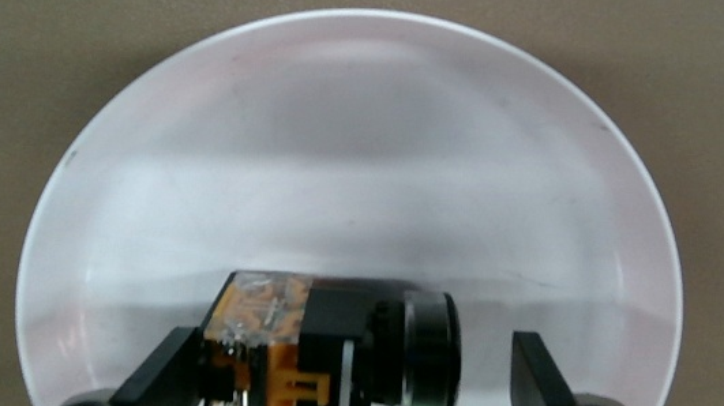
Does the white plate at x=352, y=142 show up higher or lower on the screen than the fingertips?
Higher.

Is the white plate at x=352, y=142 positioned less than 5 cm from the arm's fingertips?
No.

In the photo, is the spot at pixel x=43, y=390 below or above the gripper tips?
Below.

